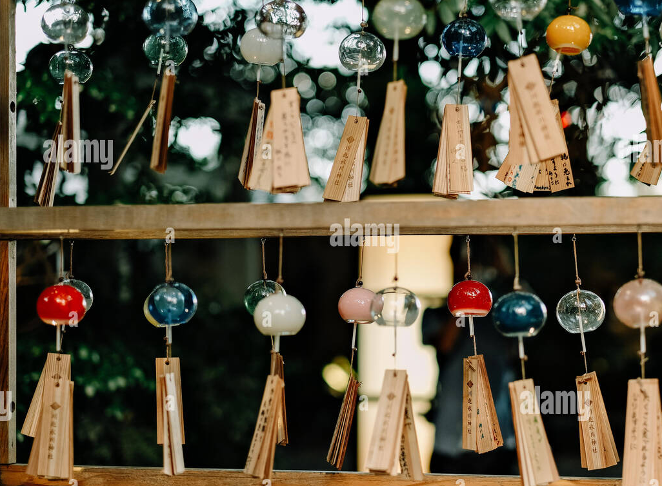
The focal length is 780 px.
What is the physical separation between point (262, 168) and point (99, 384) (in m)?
1.49

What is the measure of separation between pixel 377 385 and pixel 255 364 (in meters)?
0.44

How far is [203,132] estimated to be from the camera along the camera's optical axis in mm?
2731

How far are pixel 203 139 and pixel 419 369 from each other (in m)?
1.09

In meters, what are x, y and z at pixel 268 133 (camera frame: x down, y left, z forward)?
(-0.21, 0.12, 1.50)

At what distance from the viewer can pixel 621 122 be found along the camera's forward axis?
2513 millimetres

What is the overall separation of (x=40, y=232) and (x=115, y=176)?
1.20m

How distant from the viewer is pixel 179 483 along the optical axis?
1.96m

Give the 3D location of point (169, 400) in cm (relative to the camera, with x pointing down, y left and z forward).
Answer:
(30, 31, 150)

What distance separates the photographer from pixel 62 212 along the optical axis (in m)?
1.55

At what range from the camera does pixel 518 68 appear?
142 cm

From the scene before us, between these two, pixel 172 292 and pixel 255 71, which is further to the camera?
pixel 255 71

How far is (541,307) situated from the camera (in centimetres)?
143

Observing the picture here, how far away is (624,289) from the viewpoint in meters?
1.43

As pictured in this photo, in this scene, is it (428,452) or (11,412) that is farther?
(428,452)

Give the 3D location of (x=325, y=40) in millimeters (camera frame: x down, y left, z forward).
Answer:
(-687, 18, 2679)

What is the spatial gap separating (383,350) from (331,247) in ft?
1.31

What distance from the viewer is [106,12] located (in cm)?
277

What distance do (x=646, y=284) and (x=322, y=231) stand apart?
24.2 inches

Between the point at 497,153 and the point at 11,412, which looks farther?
the point at 497,153

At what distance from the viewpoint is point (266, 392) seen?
1.49 meters
